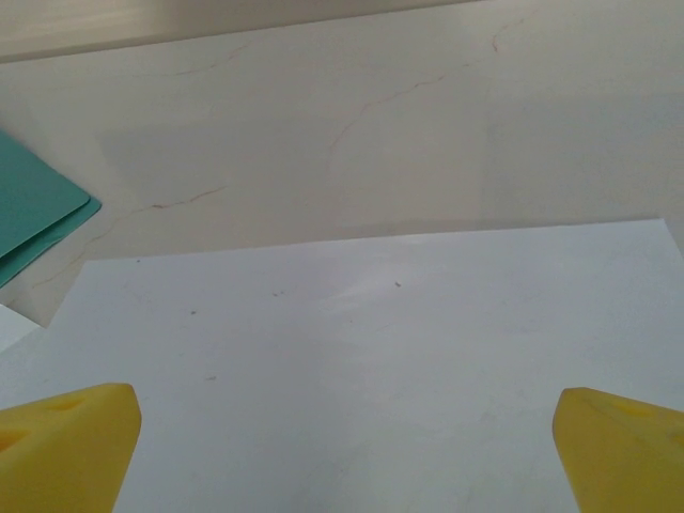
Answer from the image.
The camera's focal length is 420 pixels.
What depth would a depth sensor at the camera report for the spot at pixel (94, 92)?

~15.1 in

How far does the camera sit from the spot at pixel (45, 469)?

~2.6 in

Less than 20 in between the lens and the spot at pixel (210, 288)?

yes

What's the camera's distance to the spot at pixel (284, 338)?

~7.4 in

Which sits closer to the camera, the spot at pixel (538, 438) or the spot at pixel (512, 125), in this frame?

the spot at pixel (538, 438)

